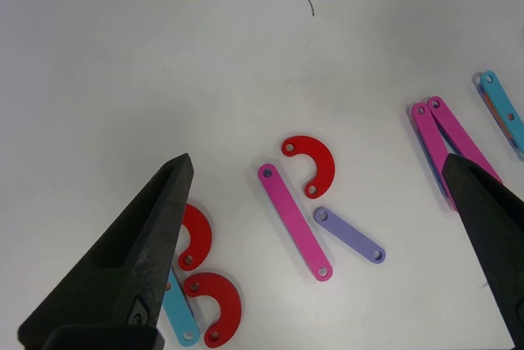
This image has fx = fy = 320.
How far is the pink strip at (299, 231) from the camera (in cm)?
32.0
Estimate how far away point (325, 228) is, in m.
0.337
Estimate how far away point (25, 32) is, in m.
0.329
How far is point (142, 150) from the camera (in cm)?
32.8
